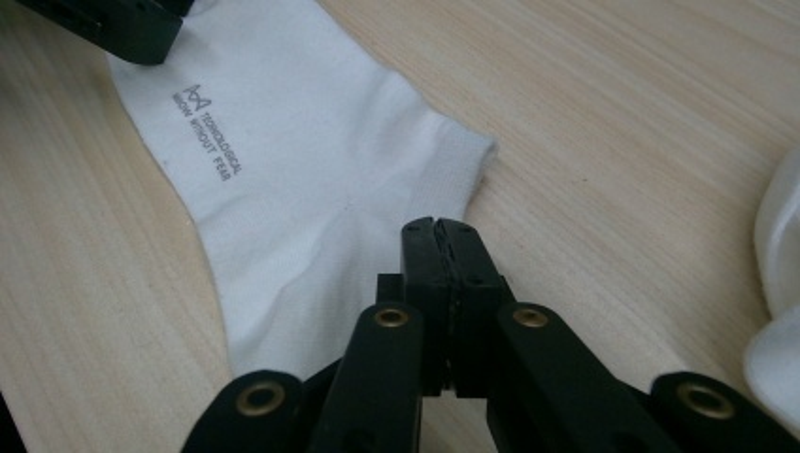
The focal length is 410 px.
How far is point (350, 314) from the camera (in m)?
0.094
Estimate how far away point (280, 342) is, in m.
0.091
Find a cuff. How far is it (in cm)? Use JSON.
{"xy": [446, 170], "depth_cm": 11.0}
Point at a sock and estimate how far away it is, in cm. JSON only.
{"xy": [304, 189], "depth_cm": 12.4}
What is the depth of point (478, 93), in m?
0.143
